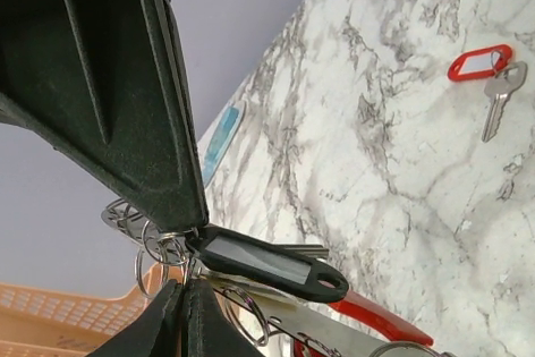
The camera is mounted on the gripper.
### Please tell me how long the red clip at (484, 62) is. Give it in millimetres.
It comes to about 44 mm.

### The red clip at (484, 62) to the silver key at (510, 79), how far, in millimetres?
It comes to 28 mm.

